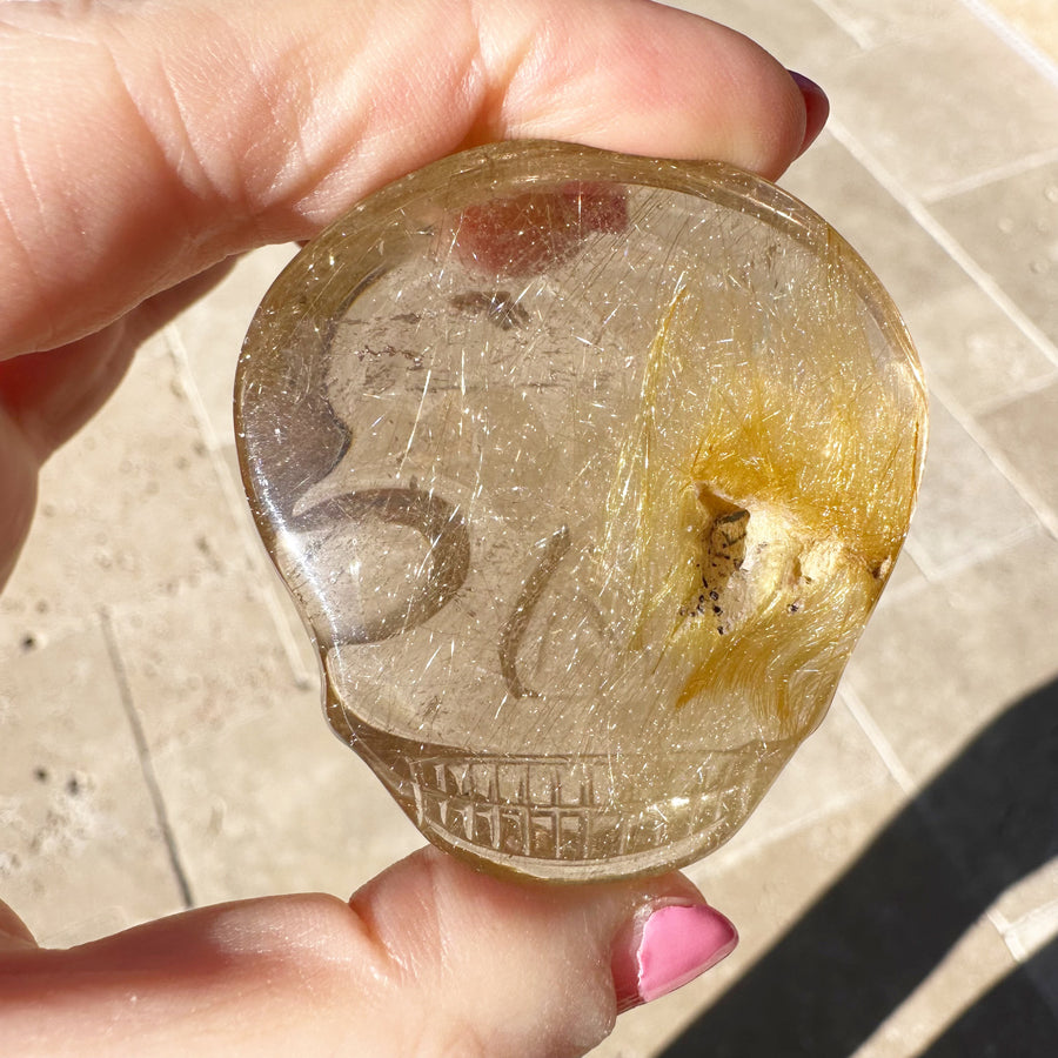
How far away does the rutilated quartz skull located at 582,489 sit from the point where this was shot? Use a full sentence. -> The distance between the lens and the rutilated quartz skull located at 582,489 is 118 millimetres.
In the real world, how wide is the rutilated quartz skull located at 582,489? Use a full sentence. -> Width-wise, the rutilated quartz skull located at 582,489 comes in at 47 millimetres.
